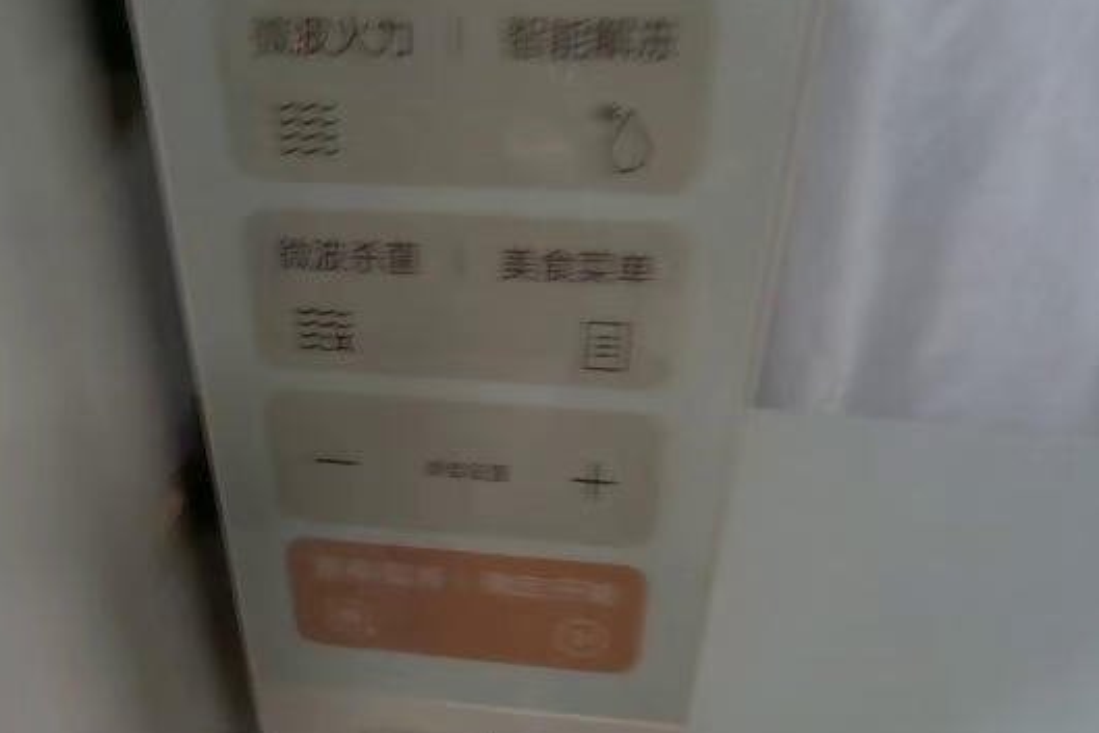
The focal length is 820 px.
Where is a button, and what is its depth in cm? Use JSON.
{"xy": [445, 468], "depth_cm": 12.2}
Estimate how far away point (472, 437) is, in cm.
11.9
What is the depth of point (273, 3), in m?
0.094
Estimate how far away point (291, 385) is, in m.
0.119
